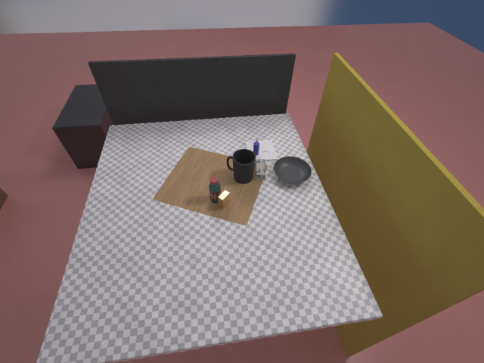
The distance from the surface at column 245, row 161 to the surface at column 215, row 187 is 21.5 centimeters.
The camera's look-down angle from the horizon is 48 deg.
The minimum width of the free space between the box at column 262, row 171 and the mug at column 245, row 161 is 1.1 centimeters.
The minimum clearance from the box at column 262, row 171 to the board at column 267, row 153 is 1.4 centimeters.
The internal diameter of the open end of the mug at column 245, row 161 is 8.5 centimeters.
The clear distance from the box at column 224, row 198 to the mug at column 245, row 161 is 10.1 centimeters.
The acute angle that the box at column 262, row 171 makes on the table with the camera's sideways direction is 89 deg.
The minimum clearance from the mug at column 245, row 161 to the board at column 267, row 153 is 5.0 centimeters.
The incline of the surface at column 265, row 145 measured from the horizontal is 0 deg.
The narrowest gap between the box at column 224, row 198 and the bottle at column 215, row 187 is 1.2 centimeters.
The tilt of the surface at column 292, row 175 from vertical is 90 deg.
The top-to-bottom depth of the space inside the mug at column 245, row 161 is 11.4 centimeters.
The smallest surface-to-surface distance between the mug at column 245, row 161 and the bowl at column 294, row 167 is 8.5 centimeters.
